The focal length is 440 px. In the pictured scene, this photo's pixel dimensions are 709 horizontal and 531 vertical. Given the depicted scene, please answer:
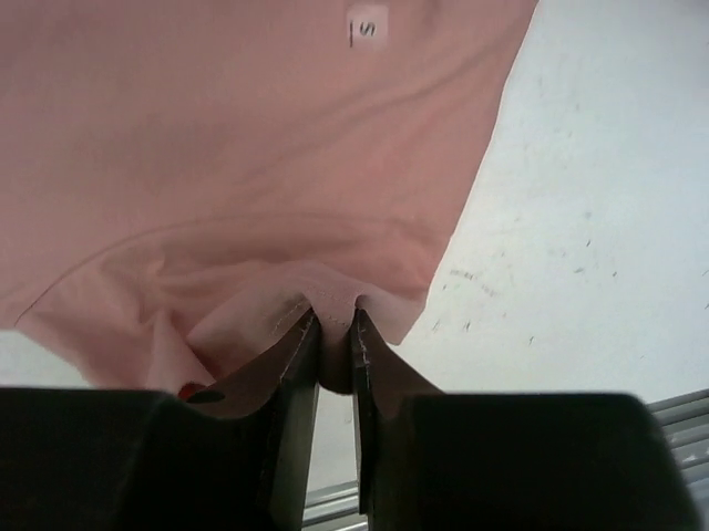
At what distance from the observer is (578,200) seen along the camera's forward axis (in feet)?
0.86

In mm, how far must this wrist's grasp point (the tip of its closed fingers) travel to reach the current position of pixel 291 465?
74

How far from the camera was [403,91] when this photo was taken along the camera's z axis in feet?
0.72

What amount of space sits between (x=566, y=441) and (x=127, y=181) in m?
0.23

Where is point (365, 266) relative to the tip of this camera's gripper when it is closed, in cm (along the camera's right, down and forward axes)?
(1.2, -2.0, 9.8)

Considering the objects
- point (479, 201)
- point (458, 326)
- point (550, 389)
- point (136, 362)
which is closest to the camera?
point (136, 362)

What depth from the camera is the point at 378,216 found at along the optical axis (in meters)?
0.24

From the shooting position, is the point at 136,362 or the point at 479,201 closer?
the point at 136,362

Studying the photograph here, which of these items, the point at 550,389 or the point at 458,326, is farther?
the point at 550,389

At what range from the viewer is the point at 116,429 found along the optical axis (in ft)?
0.10

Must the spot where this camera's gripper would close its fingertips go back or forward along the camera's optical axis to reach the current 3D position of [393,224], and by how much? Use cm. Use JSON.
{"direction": "forward", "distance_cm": 9.7}

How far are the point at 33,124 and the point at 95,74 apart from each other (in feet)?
0.12

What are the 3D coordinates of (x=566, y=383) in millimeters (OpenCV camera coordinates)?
(155, 82, 316)

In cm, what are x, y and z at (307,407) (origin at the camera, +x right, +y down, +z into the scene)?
(-1.1, 3.2, 10.2)

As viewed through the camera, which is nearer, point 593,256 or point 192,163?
point 192,163

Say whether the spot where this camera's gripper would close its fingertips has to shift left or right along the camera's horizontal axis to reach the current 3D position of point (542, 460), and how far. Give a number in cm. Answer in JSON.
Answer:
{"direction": "right", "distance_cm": 2.0}

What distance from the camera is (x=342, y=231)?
0.24 metres

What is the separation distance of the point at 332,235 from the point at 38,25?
0.16m

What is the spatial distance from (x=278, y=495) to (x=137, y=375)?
0.19m

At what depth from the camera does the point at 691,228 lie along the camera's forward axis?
29.2 centimetres

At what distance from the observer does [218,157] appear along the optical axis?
0.704 ft

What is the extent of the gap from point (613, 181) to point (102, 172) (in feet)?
0.94

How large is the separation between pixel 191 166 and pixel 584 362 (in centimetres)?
29.2

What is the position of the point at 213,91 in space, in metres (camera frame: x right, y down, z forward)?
(-0.067, -0.086, 0.204)

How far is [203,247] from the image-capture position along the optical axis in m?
0.23

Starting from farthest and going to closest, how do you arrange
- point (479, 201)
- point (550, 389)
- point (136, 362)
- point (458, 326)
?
point (550, 389) > point (458, 326) > point (479, 201) > point (136, 362)

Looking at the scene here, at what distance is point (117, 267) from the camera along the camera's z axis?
0.719ft
